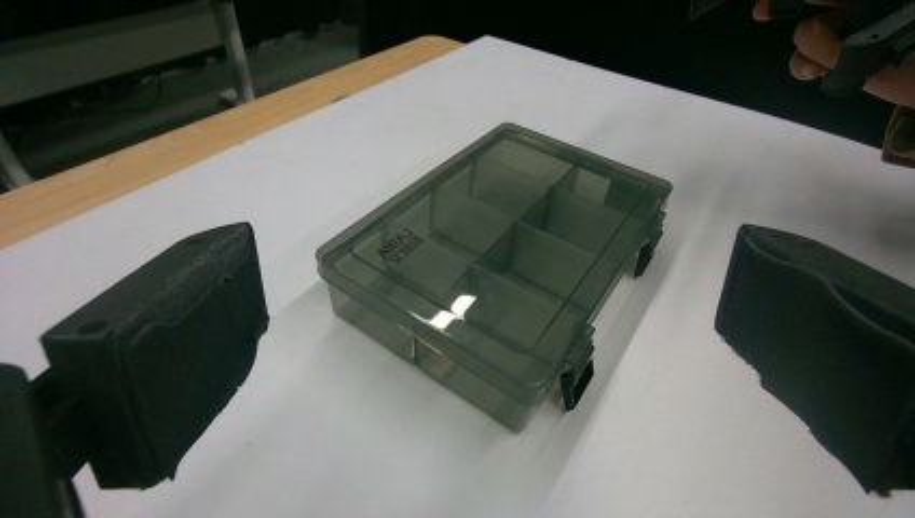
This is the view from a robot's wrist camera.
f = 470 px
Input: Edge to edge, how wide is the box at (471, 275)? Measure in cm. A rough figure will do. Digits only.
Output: 14
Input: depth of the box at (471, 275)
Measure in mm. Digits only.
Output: 244
